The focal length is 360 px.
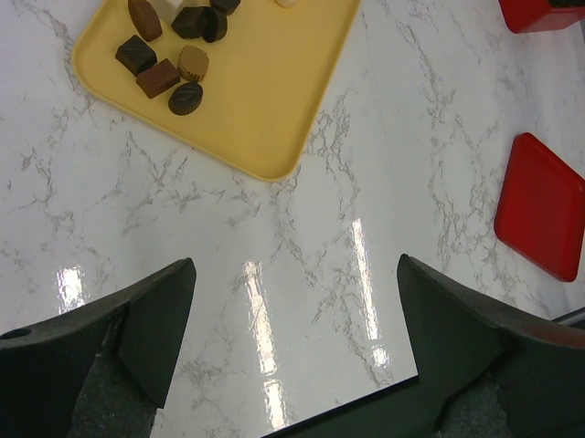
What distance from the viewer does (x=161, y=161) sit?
1.076ft

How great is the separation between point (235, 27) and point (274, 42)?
0.145 ft

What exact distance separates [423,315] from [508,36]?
0.639m

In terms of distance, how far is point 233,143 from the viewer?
35.7 cm

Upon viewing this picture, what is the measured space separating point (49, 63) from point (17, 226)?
140 millimetres

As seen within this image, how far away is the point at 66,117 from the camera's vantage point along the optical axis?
0.300m

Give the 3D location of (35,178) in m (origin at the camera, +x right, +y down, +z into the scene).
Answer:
(-0.212, -0.034, 0.286)

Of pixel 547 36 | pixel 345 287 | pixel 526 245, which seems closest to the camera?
pixel 345 287

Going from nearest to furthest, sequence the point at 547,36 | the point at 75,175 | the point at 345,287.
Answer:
the point at 75,175
the point at 345,287
the point at 547,36

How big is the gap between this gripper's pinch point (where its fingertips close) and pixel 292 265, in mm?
223

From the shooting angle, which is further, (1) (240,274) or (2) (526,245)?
(2) (526,245)

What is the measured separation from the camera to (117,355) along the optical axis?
89mm

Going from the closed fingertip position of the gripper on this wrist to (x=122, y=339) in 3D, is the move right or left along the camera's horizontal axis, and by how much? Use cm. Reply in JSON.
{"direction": "left", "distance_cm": 4.3}

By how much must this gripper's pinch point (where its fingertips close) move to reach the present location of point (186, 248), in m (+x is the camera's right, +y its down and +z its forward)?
(-0.100, 0.007, 0.179)

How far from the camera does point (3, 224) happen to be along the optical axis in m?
0.274

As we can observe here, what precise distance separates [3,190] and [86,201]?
5.7 centimetres

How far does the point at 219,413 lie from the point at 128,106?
0.291 meters

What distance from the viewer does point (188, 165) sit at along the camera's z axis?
338 millimetres

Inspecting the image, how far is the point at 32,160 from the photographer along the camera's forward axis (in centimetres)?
28.7

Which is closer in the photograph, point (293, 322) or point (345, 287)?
point (293, 322)

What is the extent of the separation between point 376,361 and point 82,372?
0.372 metres

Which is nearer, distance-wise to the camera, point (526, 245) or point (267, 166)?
point (267, 166)

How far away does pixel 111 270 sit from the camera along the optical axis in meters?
0.301

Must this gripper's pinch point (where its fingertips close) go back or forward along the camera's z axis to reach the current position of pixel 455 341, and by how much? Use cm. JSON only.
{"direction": "back", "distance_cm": 5.9}

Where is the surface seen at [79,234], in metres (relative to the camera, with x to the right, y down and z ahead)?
(-0.181, 0.011, 0.295)

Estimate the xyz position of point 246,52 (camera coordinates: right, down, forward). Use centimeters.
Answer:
(-5.4, -17.7, 37.3)

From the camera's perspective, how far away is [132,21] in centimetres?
32.6
